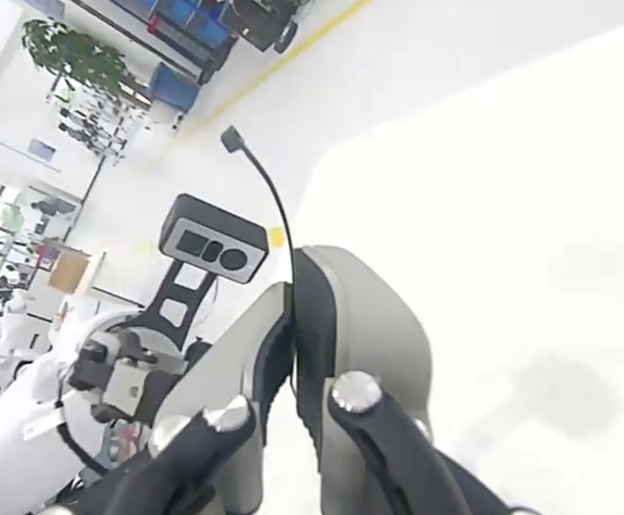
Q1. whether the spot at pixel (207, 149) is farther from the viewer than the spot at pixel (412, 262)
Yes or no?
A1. yes

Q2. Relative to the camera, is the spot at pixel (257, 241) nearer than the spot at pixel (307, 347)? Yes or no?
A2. no

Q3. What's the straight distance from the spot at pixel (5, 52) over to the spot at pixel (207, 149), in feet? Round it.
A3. Roughly 11 feet.

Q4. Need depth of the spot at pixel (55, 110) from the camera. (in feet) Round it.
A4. Maybe 19 feet.

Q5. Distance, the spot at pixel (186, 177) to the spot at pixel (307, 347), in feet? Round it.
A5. Best guess: 15 feet.

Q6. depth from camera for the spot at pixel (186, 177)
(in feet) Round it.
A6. Estimated at 14 feet.

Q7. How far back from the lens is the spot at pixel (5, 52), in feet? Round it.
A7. The spot at pixel (5, 52) sits about 19 feet away.

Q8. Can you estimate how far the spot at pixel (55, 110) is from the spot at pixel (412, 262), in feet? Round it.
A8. About 21 feet, straight-line.

